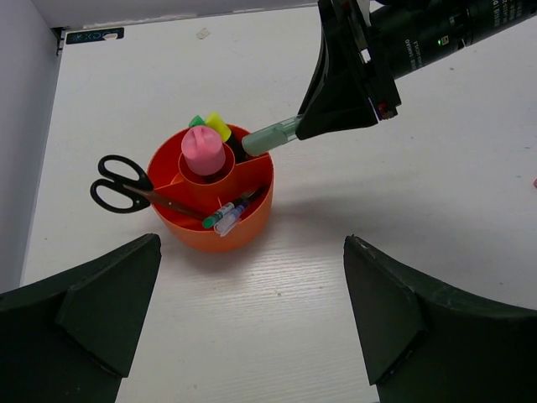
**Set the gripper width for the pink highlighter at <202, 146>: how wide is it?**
47 mm

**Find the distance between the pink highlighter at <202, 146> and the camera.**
323 mm

